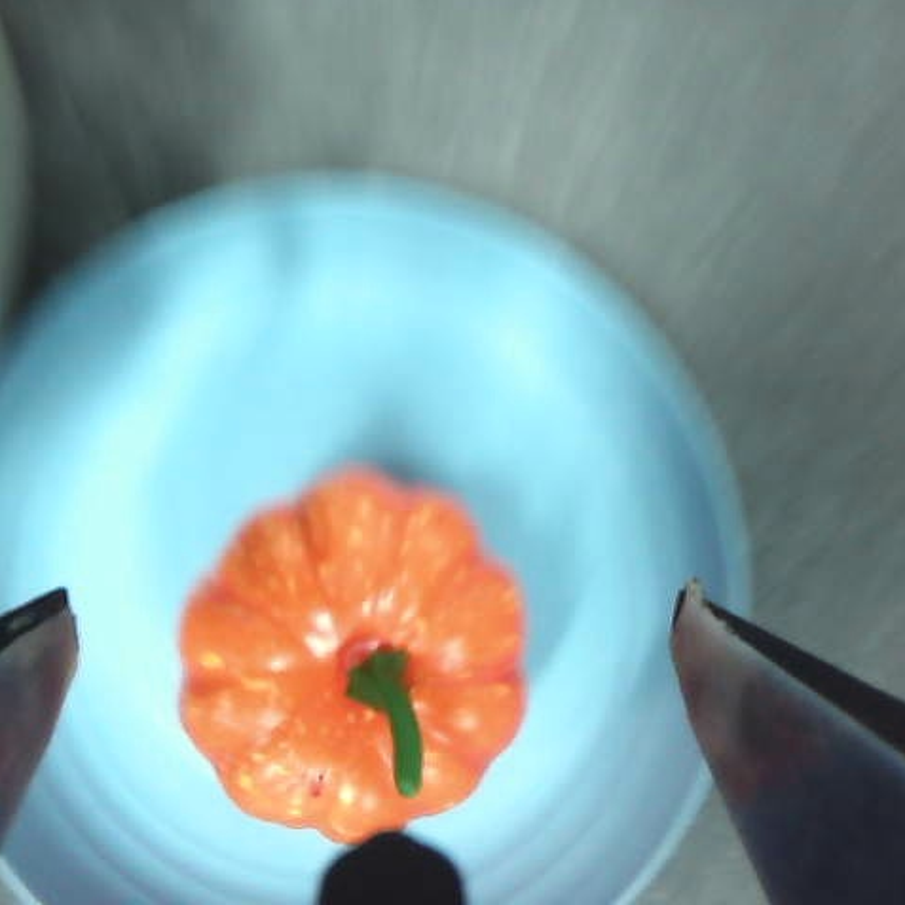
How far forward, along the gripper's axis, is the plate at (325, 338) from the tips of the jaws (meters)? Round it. Approximately 0.12m.
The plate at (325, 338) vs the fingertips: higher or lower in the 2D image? Higher.
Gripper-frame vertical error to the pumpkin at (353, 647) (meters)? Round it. 0.03m down.
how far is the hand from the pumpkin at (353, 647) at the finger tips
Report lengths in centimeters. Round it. Approximately 4cm.
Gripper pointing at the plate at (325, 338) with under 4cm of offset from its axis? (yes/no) Yes.
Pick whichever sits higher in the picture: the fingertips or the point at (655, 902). The fingertips.
